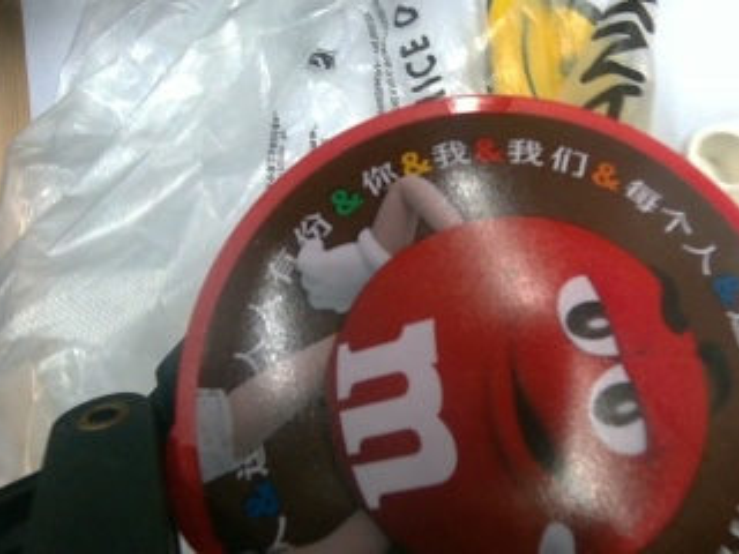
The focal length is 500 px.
depth of the point at column 56, row 169 - 18.8 cm
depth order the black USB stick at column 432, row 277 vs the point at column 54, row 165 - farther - Not in view
the red candy tub at column 504, row 347 distance from the point at column 15, row 271 - 15.9 cm
